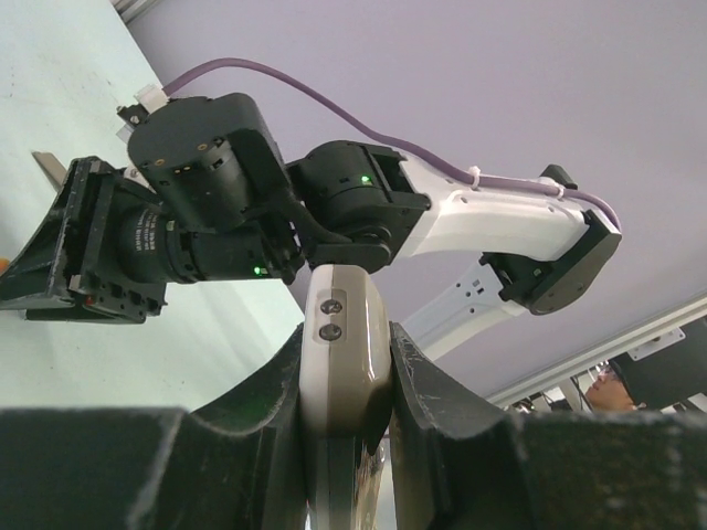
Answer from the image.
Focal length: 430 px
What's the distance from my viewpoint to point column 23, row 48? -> around 48.7 cm
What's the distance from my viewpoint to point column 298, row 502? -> around 9.0 cm
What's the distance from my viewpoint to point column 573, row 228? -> around 36.2 cm
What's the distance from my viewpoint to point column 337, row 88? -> around 79.7 cm
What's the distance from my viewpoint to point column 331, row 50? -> around 78.6 cm
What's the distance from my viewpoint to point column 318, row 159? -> around 28.3 cm
